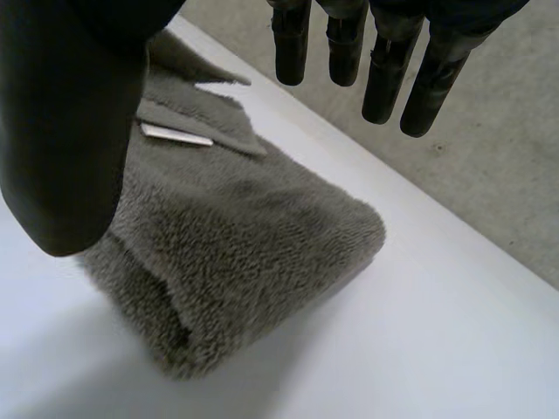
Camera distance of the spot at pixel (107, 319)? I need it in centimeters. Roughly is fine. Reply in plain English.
The spot at pixel (107, 319) sits about 16 cm away.

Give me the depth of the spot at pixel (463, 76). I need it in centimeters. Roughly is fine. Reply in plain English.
Close to 56 cm.

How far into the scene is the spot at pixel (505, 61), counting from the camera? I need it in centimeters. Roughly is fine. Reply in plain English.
I'd say 52 cm.

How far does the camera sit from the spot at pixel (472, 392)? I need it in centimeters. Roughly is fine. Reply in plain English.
About 23 cm.

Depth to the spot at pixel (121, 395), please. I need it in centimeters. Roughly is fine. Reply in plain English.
Approximately 13 cm.

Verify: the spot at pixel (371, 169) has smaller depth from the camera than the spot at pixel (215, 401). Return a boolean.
False

